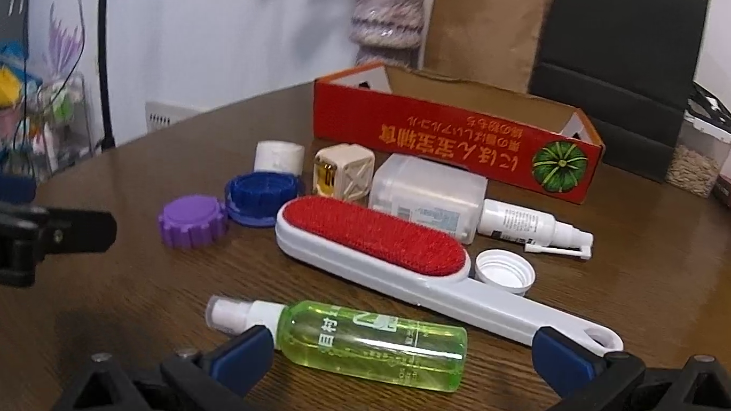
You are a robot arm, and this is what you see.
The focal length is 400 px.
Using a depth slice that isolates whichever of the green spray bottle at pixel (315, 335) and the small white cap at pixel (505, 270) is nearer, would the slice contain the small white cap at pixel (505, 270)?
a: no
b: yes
a
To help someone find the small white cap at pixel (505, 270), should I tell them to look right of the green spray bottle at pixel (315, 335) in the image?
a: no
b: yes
b
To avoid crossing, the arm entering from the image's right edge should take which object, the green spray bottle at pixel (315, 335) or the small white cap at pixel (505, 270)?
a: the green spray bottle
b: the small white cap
b
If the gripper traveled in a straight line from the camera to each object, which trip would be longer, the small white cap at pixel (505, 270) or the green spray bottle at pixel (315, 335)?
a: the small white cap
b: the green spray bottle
a
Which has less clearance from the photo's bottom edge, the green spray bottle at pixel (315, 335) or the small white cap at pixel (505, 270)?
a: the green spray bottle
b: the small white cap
a
